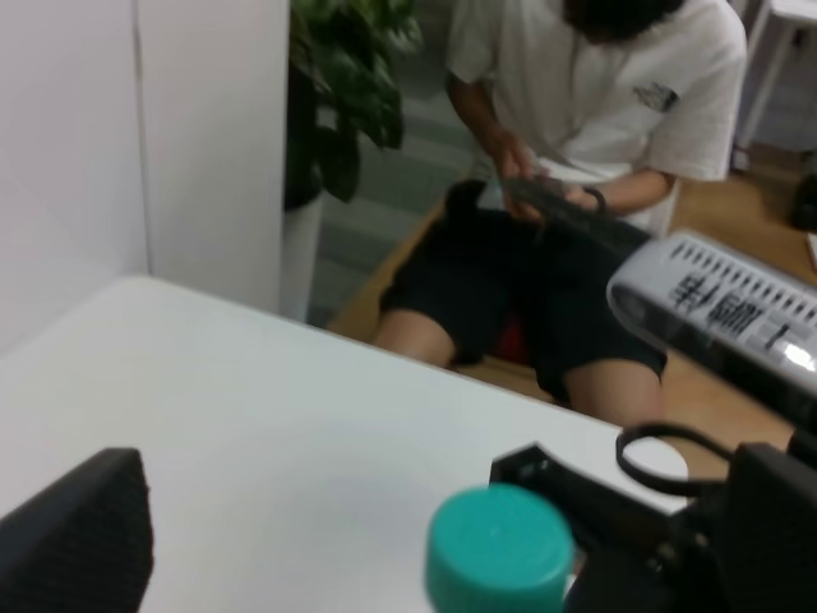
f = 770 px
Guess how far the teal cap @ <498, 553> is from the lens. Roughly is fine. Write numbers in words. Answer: Fourteen centimetres.
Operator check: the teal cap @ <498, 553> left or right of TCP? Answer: Right.
